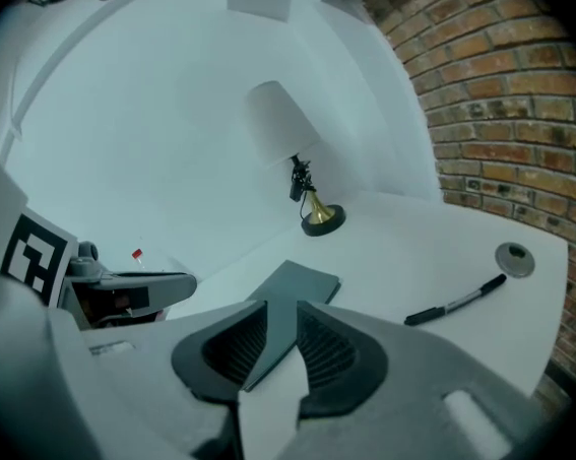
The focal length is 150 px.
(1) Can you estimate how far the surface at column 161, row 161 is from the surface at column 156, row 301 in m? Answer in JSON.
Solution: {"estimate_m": 0.47}
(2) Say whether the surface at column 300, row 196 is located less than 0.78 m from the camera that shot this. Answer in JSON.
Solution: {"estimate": true}
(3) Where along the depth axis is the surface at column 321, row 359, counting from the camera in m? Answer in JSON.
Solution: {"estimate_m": 0.08}
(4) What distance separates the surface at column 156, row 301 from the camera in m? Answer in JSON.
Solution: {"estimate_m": 0.11}
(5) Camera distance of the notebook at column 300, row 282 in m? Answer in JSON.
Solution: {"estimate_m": 0.30}
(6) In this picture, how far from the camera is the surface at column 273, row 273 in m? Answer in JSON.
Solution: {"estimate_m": 0.36}
